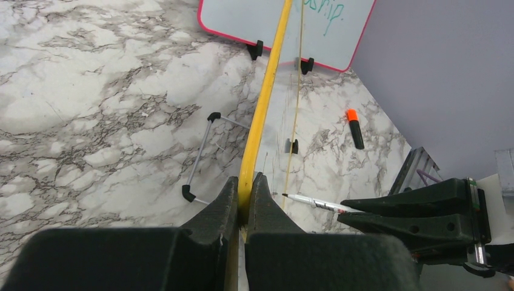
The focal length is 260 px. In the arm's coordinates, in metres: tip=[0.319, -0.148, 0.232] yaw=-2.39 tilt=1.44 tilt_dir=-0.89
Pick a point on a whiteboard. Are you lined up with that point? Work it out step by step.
Whiteboard: at (240, 19)
Going straight down, the gripper lands at: (160, 248)
Gap right in the image ≈ 0.060 m
Gap up in the image ≈ 0.415 m
Image right, in the arm's axes = (cos(yaw), sin(yaw)) = (cos(-2.39), sin(-2.39)) = (-0.731, -0.683)
Image up, in the arm's axes = (-sin(yaw), cos(yaw)) = (0.683, -0.731)
Move = gap right × image right + gap up × image up = 0.060 × (-0.731, -0.683) + 0.415 × (0.683, -0.731) = (0.240, -0.344) m
Goal = tip + move = (0.319, -0.148) + (0.240, -0.344) = (0.559, -0.492) m
Length of the move = √(0.240² + (-0.344)²) = 0.419 m
Lined up (within 0.02 m)? 0.419 ≥ 0.02, so no
